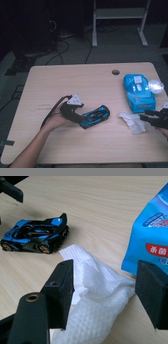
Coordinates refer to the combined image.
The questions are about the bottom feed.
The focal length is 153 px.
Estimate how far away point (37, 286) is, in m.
0.213
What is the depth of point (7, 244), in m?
0.272
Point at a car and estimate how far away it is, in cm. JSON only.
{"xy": [34, 235], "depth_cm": 25.2}
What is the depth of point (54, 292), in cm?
6.9
